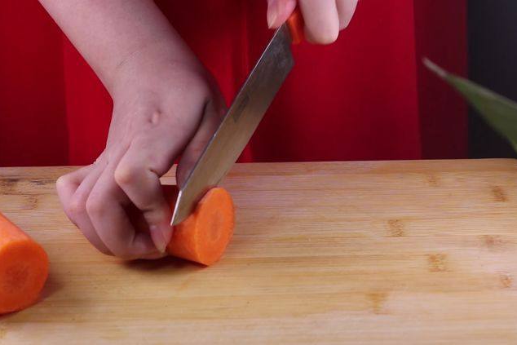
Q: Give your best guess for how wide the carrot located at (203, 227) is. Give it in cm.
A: I'd estimate 4.1 centimetres.
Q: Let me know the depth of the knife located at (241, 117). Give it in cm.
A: 59.8 centimetres or so.
